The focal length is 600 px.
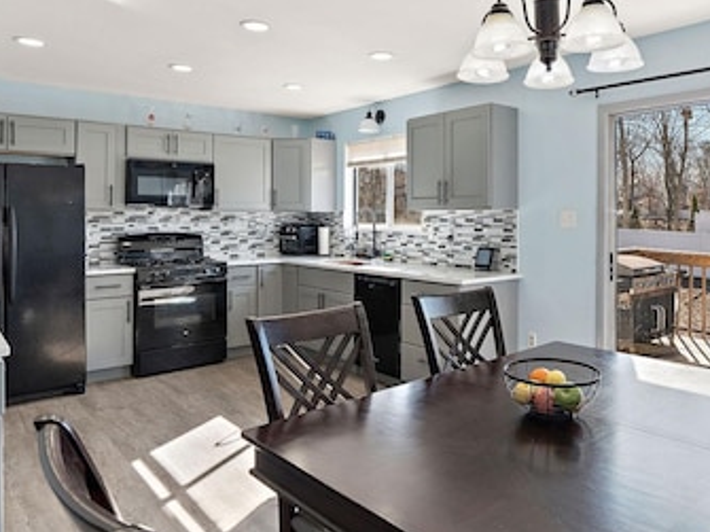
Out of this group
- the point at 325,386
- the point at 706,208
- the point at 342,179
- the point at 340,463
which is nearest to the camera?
the point at 340,463

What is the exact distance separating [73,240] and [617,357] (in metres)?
3.91

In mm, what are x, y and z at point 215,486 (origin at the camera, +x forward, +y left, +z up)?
(3014, 641, -1039)

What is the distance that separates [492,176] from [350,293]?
1.58 metres

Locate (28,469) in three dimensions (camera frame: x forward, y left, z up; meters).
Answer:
(3.31, 1.61, -1.01)

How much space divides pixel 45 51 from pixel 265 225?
266 centimetres

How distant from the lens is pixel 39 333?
4.52 meters

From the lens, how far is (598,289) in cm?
360

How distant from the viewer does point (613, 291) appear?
3.58 meters

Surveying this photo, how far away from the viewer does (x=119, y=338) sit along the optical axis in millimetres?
4988

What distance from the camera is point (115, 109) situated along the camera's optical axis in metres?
5.35

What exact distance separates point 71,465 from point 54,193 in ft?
13.0

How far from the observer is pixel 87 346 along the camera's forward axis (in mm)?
4830

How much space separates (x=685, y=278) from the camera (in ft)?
11.0

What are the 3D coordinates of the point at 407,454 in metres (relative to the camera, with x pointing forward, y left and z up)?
(1.38, -0.13, -0.43)

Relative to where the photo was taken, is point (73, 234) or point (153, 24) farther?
point (73, 234)

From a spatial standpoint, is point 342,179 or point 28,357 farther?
point 342,179

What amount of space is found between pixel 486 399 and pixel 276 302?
4.20 m

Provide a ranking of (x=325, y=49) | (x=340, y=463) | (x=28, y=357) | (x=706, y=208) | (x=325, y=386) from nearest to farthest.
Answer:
(x=340, y=463)
(x=325, y=386)
(x=706, y=208)
(x=325, y=49)
(x=28, y=357)

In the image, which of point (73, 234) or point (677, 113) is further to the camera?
point (73, 234)

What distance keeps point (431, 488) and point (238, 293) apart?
4.52m

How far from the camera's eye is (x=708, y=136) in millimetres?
3116

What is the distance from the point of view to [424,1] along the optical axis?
2873mm
